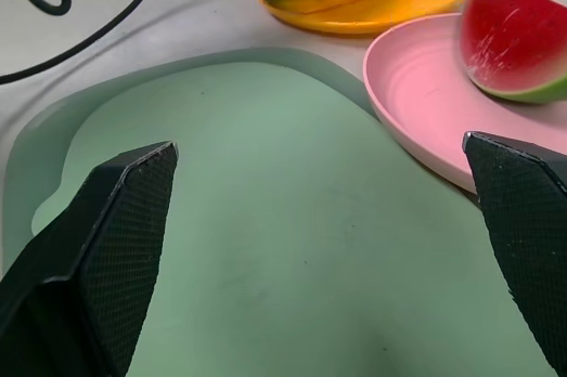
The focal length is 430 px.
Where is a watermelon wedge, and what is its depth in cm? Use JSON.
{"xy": [530, 49], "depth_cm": 23.9}
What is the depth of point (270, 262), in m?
0.182
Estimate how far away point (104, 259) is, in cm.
6.4
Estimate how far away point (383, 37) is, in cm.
28.5
